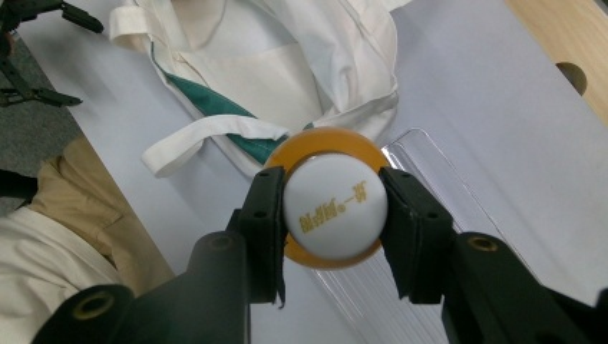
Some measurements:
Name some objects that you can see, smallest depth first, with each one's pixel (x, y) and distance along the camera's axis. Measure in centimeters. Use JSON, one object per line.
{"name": "clear plastic tray", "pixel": [366, 293], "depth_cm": 35.2}
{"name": "white canvas tote bag", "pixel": [251, 75], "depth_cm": 36.2}

